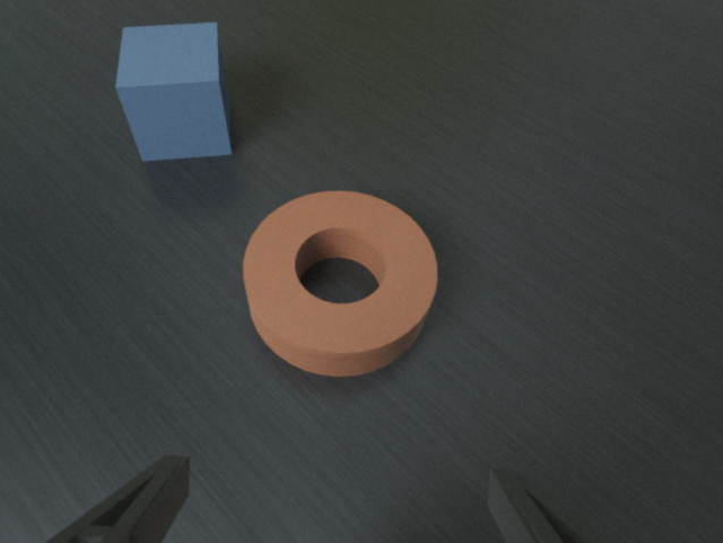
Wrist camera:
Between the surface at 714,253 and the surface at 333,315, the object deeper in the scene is the surface at 714,253.
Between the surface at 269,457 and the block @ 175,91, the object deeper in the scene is the block @ 175,91.
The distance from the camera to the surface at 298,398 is 180 millimeters.
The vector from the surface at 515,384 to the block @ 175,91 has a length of 167 millimeters.
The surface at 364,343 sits 172 millimeters from the camera.
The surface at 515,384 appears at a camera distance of 189 millimeters.
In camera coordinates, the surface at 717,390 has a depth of 194 millimeters.
